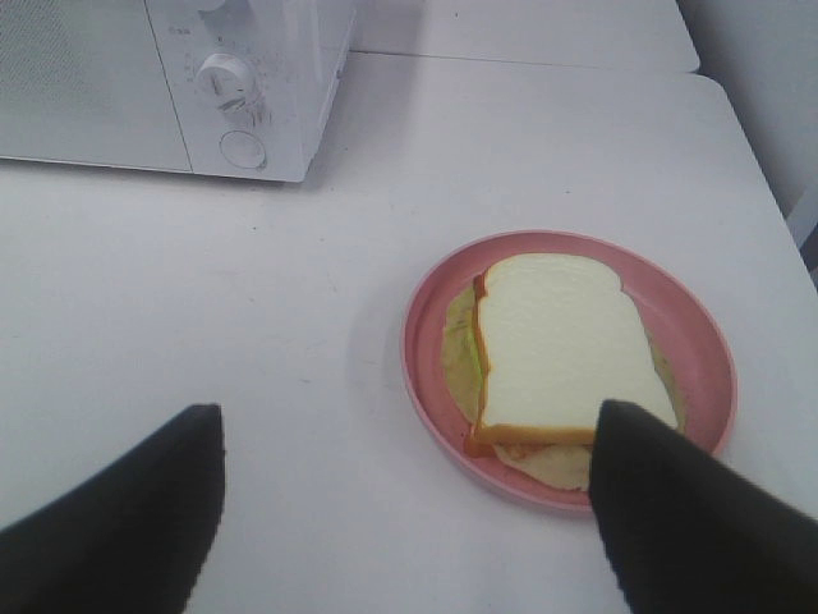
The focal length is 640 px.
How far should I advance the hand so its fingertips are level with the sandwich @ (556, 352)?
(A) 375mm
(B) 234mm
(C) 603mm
B
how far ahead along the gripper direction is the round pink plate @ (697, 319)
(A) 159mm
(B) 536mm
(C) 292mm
C
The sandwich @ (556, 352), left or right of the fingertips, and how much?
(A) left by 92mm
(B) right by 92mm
B
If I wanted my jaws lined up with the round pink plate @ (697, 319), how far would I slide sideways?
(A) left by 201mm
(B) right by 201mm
B
